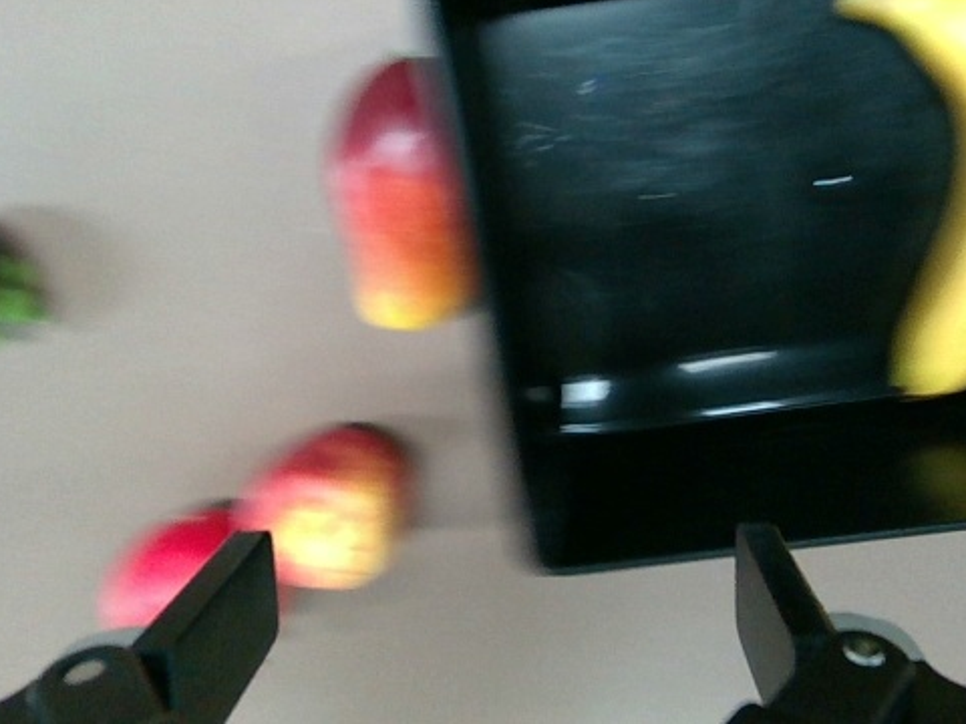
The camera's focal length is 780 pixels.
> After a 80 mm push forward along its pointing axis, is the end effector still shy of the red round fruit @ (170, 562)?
yes
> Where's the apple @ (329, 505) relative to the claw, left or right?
left
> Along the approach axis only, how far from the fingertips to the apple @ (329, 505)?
181 mm
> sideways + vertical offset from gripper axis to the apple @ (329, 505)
94 mm left, then 70 mm down
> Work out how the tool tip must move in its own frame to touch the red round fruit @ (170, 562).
174 mm left, then 103 mm down, then 193 mm forward
